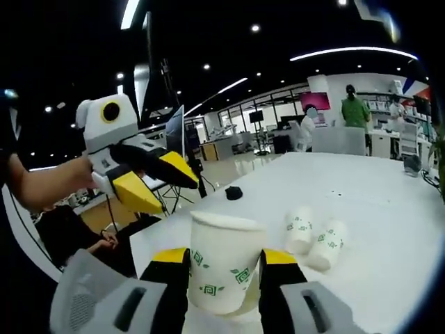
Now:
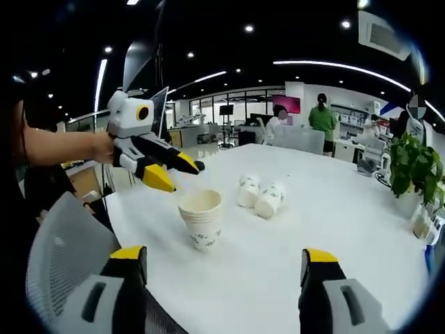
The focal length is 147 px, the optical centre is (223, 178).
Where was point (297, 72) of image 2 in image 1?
[316, 64]
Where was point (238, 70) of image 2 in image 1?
[258, 74]
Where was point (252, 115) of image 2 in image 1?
[282, 118]
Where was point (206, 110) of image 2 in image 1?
[236, 119]
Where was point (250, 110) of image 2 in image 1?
[280, 113]
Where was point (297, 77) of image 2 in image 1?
[317, 70]
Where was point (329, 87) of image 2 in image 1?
[350, 74]
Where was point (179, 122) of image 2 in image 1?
[212, 136]
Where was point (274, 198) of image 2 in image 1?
[333, 249]
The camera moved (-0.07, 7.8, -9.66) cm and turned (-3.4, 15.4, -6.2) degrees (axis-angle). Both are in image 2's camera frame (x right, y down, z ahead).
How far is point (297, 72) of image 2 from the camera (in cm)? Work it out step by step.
Match in image 1: (316, 64)
Lens distortion: too large to triangulate
Estimated depth ≈ 306.1 cm
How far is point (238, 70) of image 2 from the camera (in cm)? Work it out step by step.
Match in image 1: (258, 74)
Lens distortion: too large to triangulate
Estimated depth ≈ 330.7 cm
